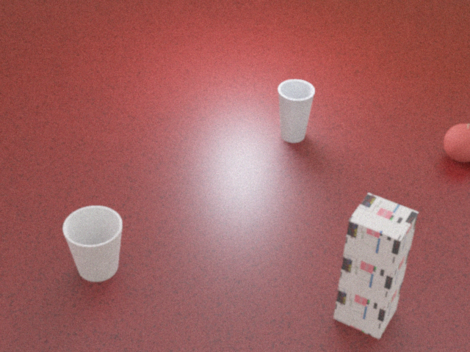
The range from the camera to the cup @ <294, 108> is 5.0 feet.
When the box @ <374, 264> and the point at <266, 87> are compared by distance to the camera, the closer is the box @ <374, 264>.
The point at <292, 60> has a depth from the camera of 6.0 feet.
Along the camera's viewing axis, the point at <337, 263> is 4.4 feet out.
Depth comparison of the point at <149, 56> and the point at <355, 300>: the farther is the point at <149, 56>.
